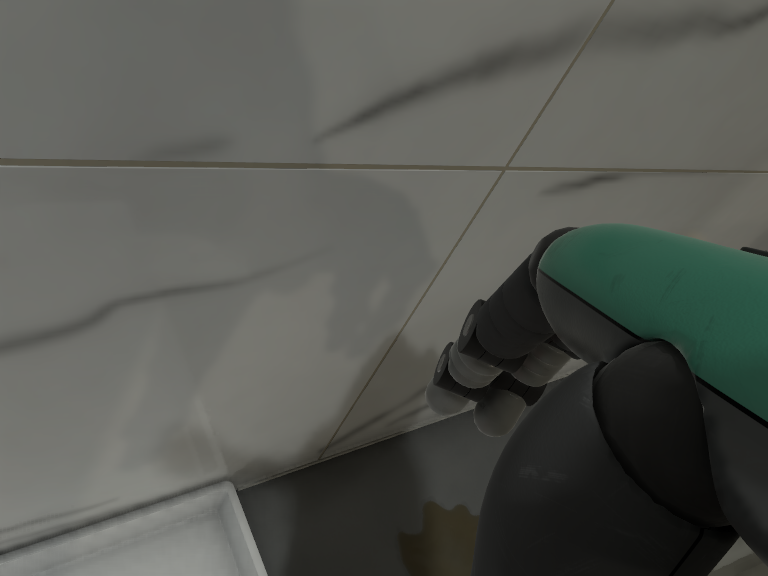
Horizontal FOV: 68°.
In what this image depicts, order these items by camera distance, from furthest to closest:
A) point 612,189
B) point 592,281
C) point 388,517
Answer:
point 388,517, point 612,189, point 592,281

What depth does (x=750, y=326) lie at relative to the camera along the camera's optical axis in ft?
0.260

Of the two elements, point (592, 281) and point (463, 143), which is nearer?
point (592, 281)

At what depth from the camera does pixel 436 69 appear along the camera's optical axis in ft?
0.655

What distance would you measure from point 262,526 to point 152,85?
33.7cm

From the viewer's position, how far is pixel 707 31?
26.4 centimetres

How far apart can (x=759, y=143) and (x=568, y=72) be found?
25.2cm

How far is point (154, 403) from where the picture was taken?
10.80 inches

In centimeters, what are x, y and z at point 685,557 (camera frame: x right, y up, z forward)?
(4.6, -4.1, 8.6)

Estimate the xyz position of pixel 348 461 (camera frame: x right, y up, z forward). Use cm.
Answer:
(-2.9, -14.3, 46.6)

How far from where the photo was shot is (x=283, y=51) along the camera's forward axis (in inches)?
6.50

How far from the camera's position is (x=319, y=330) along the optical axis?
299mm

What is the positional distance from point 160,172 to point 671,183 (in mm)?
334

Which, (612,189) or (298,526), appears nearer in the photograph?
(612,189)

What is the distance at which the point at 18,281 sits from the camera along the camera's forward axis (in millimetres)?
181

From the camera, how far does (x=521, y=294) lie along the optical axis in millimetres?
167

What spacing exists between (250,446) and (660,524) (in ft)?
1.049

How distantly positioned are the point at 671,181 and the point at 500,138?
0.625 ft

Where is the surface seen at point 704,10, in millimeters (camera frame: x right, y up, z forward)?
(142, 123, 250)

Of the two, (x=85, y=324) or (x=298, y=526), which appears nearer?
(x=85, y=324)

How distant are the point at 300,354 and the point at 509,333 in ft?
0.506

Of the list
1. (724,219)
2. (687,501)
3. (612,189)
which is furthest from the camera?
(724,219)

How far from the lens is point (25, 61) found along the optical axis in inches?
5.28
